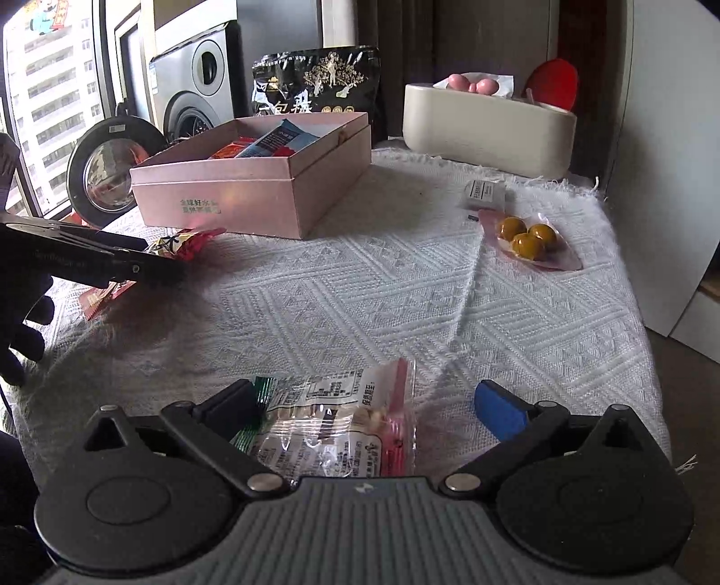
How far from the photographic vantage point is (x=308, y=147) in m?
0.240

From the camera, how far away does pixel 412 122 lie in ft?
1.341

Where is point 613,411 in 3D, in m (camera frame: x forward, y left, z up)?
(0.073, -0.071, -0.031)

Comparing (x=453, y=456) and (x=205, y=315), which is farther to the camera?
(x=205, y=315)

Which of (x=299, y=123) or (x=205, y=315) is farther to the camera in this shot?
(x=299, y=123)

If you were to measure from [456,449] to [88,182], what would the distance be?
1.530 m

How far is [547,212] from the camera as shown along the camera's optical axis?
302 millimetres

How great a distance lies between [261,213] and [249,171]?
0.118ft

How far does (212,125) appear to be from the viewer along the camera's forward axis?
2.882ft

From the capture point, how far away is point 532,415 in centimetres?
8.6

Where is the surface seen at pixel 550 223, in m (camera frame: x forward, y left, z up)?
(0.278, -0.178, 0.076)

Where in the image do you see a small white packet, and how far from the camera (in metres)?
(483, 193), 0.305 metres

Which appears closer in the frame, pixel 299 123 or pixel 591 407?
pixel 591 407

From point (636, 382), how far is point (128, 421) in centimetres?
23.5

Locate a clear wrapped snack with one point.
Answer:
[333,427]

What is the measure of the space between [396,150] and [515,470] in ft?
1.508

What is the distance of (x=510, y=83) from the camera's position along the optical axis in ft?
1.219

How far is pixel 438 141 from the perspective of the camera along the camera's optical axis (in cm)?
40.5

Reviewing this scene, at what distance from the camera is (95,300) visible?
0.629 ft
